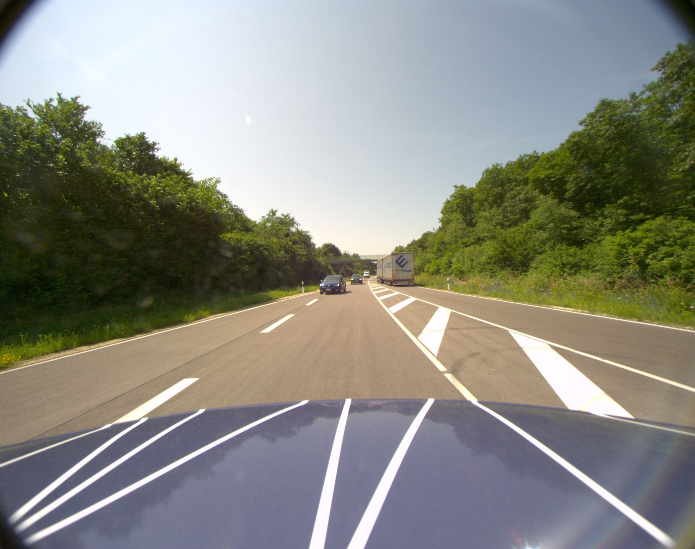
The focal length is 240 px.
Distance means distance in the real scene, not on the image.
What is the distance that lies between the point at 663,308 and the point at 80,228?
2171 cm

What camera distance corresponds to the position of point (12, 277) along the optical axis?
8.24 metres

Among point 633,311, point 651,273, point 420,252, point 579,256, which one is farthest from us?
point 420,252

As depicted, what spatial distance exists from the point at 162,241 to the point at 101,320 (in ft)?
16.6

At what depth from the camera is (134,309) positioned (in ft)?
36.8

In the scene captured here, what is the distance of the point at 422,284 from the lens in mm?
31568

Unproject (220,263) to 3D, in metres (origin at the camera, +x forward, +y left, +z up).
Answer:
(18.66, 9.84, 1.07)

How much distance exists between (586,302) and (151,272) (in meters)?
21.7

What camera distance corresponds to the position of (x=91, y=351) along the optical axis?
6.57 m

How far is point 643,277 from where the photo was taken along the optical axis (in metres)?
11.4

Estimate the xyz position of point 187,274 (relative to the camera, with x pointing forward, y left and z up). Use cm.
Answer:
(1468, 973, 18)

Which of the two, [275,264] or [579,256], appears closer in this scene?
[579,256]

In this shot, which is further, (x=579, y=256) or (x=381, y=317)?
(x=579, y=256)

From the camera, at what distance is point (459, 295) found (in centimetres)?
1713

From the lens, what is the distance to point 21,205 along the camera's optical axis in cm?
928

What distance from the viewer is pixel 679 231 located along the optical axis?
10.3 meters

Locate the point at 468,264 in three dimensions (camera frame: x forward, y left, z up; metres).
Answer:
(26.11, -12.80, 1.38)

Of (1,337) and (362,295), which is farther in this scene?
(362,295)

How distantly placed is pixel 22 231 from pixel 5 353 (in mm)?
5384

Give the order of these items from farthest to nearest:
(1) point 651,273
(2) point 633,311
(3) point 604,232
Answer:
(3) point 604,232, (1) point 651,273, (2) point 633,311

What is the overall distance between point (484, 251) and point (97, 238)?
2944 cm

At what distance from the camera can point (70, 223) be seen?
9.69m

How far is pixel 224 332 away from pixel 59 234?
8.33 m
